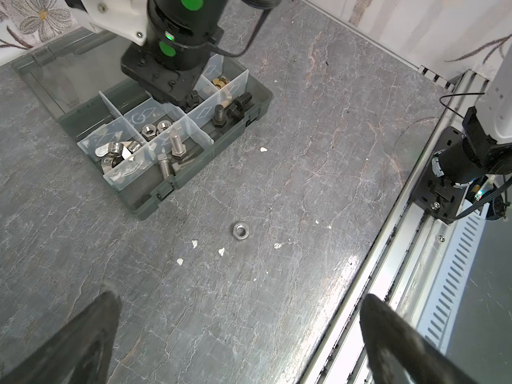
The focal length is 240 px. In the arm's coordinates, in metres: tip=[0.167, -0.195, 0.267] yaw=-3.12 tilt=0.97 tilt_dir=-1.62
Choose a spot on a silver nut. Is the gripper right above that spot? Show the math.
Silver nut: pixel (148, 127)
Where the gripper would land: (218, 305)
Gap right in the image ≈ -0.129 m
Gap up in the image ≈ 0.257 m
Image right, in the arm's axes = (cos(yaw), sin(yaw)) = (cos(-3.12), sin(-3.12)) = (-1.000, -0.022)
Image up, in the arm's axes = (-sin(yaw), cos(yaw)) = (0.022, -1.000)
Move = gap right * image right + gap up * image up = -0.129 * (-1.000, -0.022) + 0.257 * (0.022, -1.000) = (0.135, -0.254) m
Goal = tip + move = (0.167, -0.195) + (0.135, -0.254) = (0.302, -0.449) m
Distance to move = sqrt(0.135^2 + (-0.254)^2) = 0.288 m
Lined up (within 0.02 m)? 0.288 >= 0.02, so no
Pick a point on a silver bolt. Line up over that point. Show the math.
Silver bolt: pixel (179, 148)
Where the gripper would land: (218, 305)
Gap right in the image ≈ -0.070 m
Gap up in the image ≈ 0.213 m
Image right, in the arm's axes = (cos(yaw), sin(yaw)) = (cos(-3.12), sin(-3.12)) = (-1.000, -0.022)
Image up, in the arm's axes = (-sin(yaw), cos(yaw)) = (0.022, -1.000)
Move = gap right * image right + gap up * image up = -0.070 * (-1.000, -0.022) + 0.213 * (0.022, -1.000) = (0.075, -0.211) m
Goal = tip + move = (0.167, -0.195) + (0.075, -0.211) = (0.242, -0.406) m
Distance to move = sqrt(0.075^2 + (-0.211)^2) = 0.224 m
Lined up before the move (within 0.02 m)? 0.224 >= 0.02, so no
